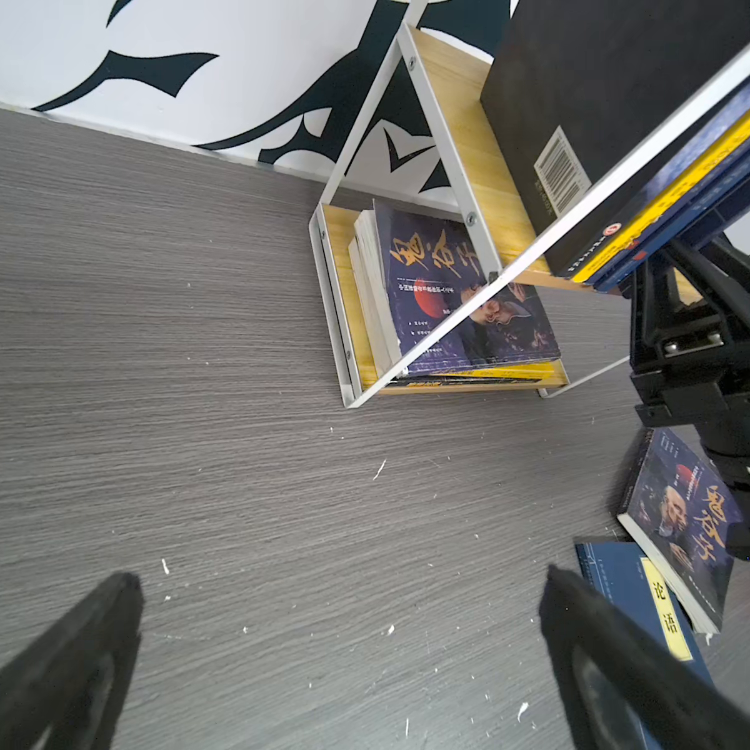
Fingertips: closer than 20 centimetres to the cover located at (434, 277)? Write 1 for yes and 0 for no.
0
